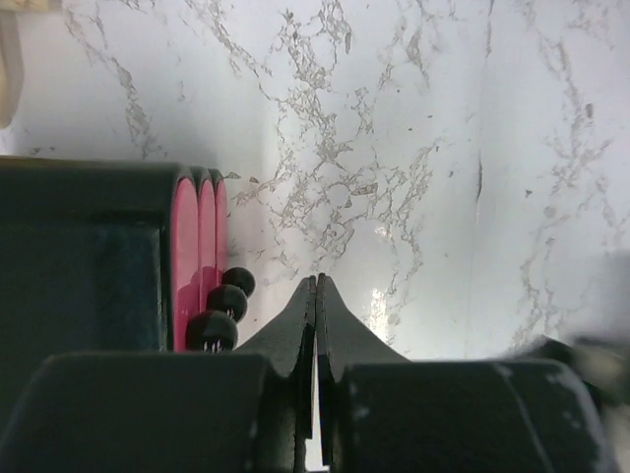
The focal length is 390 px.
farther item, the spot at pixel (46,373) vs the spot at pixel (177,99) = spot at pixel (177,99)
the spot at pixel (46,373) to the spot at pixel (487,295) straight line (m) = 0.418
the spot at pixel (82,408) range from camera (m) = 0.031
